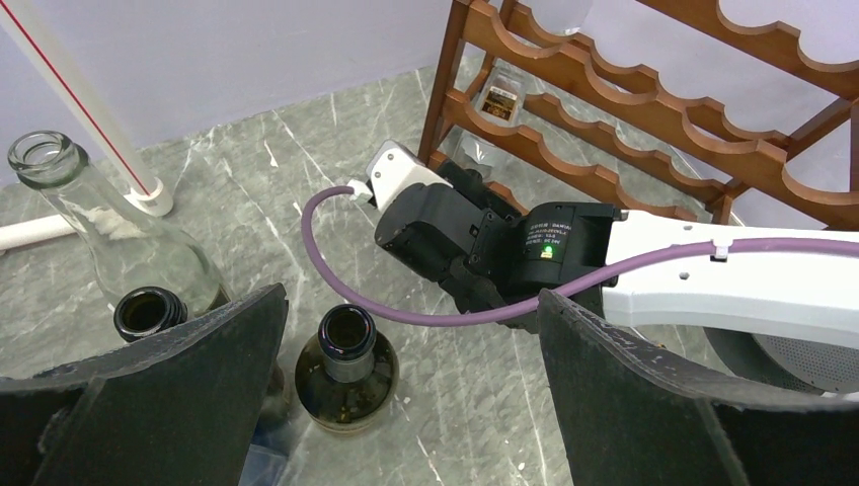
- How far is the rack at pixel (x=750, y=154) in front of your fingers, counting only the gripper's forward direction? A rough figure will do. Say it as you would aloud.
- Nine inches
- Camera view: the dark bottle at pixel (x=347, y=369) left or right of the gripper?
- Left
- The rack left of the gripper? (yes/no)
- No
